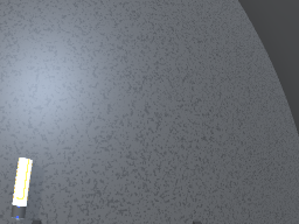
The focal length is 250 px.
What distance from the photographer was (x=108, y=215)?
0.189 m

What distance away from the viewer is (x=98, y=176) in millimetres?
193

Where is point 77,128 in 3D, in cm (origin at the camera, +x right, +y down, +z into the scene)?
(-5.8, 1.3, 19.4)

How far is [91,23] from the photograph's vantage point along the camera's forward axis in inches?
9.16

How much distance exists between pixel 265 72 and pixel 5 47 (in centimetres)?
41.3

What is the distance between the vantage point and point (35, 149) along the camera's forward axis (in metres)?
0.170

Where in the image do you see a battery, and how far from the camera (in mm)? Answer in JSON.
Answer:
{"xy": [21, 188], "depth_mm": 147}

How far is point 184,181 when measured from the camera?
0.799 ft

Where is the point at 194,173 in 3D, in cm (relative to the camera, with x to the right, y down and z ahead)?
(4.9, 6.3, 25.5)

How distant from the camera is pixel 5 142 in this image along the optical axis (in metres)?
0.158

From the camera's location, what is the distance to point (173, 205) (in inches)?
9.01

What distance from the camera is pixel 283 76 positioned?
0.472m
